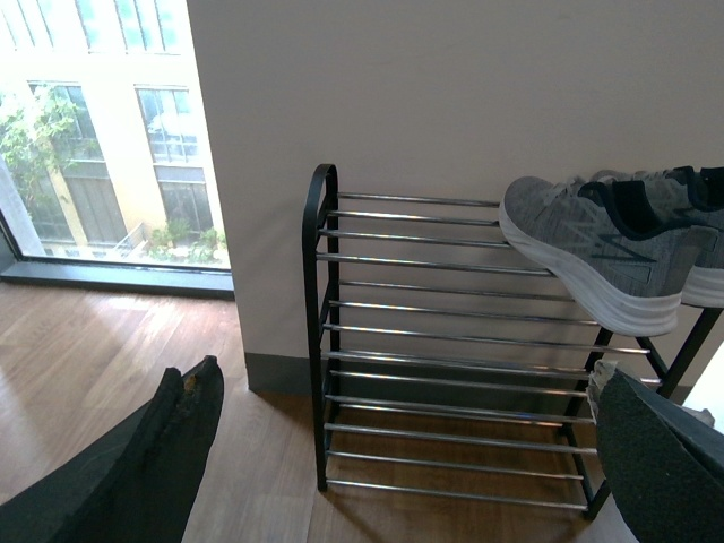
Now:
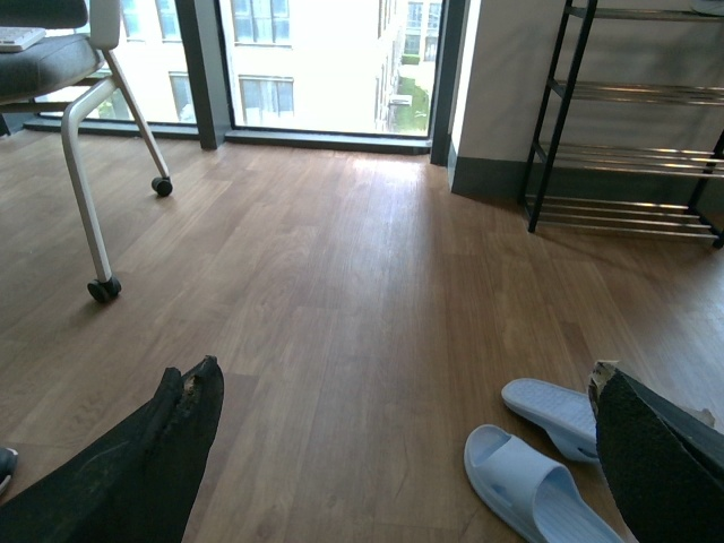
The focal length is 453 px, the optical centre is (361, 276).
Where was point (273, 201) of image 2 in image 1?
hidden
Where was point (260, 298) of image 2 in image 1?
hidden
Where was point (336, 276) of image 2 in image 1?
hidden
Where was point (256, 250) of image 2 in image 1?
hidden
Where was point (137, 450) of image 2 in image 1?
on the gripper
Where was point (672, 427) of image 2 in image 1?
on the gripper
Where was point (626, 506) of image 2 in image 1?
on the gripper
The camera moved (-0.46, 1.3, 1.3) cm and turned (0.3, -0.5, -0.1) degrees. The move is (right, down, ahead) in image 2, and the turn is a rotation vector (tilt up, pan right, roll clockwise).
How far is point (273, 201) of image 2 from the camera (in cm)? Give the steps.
Same point in image 1: hidden, so can't triangulate
Depth ≈ 138.1 cm
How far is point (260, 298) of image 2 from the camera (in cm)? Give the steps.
Same point in image 1: hidden, so can't triangulate
Depth ≈ 94.9 cm
